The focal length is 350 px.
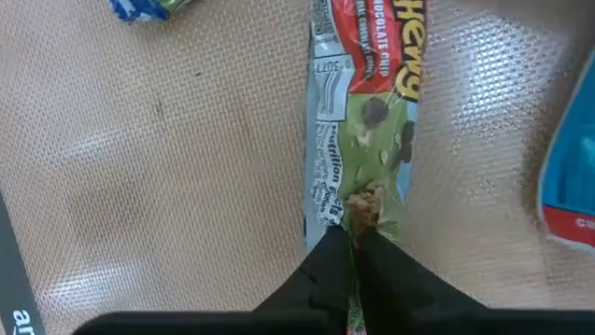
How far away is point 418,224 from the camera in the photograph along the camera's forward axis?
116mm

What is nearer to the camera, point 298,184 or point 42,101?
point 298,184

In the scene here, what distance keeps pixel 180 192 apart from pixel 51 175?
6.0 cm

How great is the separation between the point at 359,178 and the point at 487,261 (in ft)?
0.176

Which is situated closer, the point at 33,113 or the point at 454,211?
the point at 454,211

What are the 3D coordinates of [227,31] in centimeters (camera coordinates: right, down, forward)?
(-2.4, -4.8, 12.6)

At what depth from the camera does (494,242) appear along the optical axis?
0.362 ft

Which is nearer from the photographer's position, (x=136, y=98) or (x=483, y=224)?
(x=483, y=224)

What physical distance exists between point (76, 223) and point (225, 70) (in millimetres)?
91

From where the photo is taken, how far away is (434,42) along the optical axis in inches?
4.32

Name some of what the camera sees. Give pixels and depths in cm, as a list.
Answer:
- mat (131,177): 14.1 cm
- green bar (367,101): 10.0 cm

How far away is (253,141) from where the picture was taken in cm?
12.7

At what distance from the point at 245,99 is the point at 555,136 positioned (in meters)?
0.100

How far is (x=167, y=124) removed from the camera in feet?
0.443

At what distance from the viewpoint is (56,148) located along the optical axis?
14.8 centimetres

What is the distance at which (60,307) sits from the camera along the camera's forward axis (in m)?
0.155

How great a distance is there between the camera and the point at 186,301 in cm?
14.0

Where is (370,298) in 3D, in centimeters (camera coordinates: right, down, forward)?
(1.7, 3.0, 7.8)
